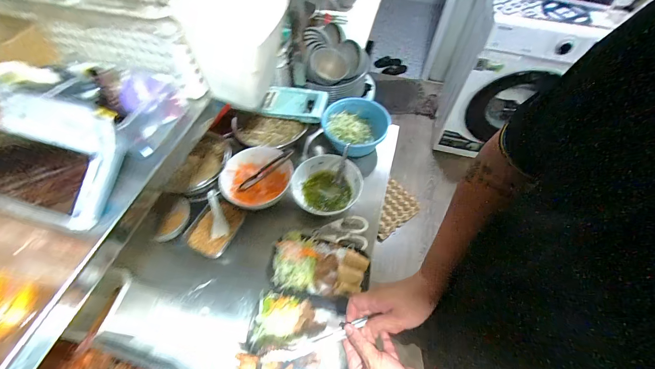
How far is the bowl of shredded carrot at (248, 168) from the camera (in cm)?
72.0
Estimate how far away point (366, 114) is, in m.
0.795
